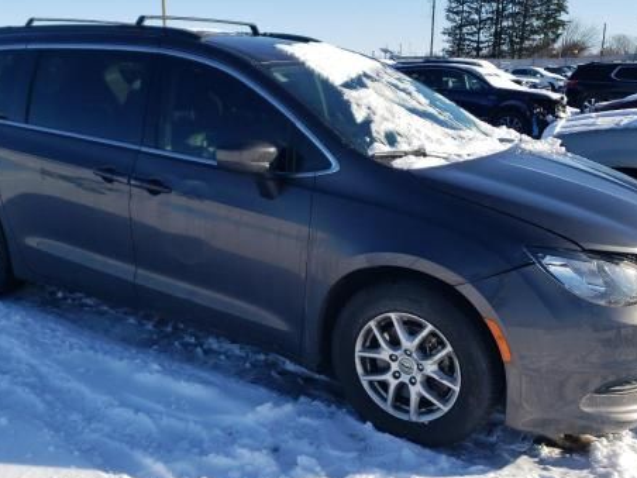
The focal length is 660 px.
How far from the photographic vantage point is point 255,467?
2718 millimetres

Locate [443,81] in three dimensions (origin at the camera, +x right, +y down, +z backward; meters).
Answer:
(2.81, -3.57, -15.19)

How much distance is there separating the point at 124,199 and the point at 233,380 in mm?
1127

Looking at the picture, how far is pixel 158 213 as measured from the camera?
3.42m

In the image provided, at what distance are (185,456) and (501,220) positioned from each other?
5.34ft

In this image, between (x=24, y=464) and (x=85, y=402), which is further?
(x=85, y=402)

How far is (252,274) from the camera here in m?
3.19

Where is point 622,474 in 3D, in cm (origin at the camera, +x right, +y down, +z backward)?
(125, 97, -280)

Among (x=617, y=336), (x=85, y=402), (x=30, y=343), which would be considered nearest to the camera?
(x=617, y=336)

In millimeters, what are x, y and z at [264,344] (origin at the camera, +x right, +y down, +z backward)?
(-273, 530, -3312)

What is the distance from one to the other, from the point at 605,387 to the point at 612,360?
127mm

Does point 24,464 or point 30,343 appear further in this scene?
point 30,343

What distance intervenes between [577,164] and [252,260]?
185 centimetres

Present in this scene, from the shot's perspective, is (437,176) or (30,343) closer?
(437,176)

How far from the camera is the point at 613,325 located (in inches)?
102

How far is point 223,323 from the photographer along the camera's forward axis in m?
3.37

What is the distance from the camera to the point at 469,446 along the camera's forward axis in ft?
9.88

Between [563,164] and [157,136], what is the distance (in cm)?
215

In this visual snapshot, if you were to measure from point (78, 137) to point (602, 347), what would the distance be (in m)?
2.91

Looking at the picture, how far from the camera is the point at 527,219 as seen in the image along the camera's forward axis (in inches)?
107

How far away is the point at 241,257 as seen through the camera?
3.20 metres

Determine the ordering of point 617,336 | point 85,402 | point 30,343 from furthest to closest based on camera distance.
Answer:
point 30,343, point 85,402, point 617,336

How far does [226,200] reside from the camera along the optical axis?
126 inches
